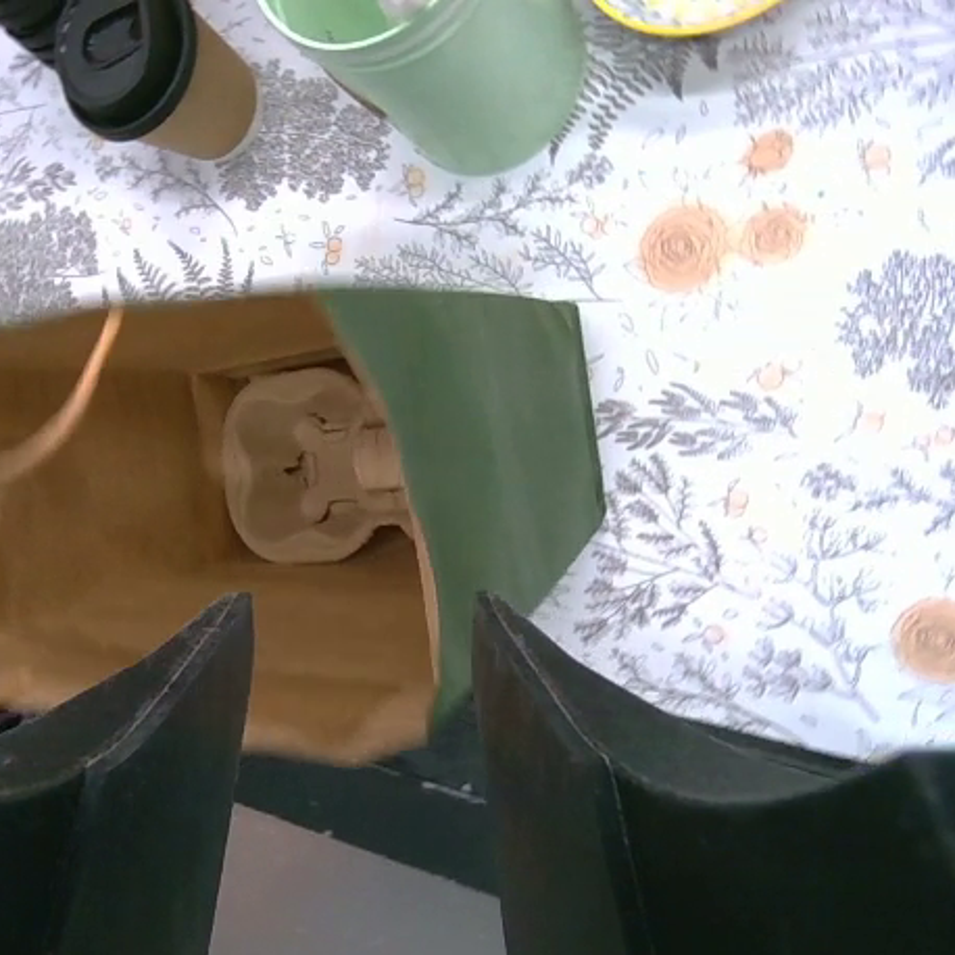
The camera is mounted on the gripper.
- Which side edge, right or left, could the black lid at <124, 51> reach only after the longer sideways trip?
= right
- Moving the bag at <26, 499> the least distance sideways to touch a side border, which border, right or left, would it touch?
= left
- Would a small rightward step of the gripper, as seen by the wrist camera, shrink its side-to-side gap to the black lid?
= no
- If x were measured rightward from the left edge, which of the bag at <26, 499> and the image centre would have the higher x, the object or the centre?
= the centre
